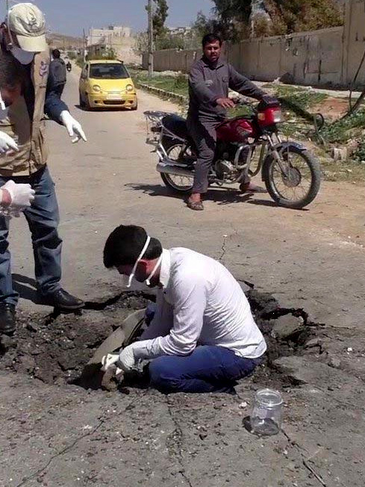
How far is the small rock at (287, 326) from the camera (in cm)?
462.9
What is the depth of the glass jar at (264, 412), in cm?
333.2
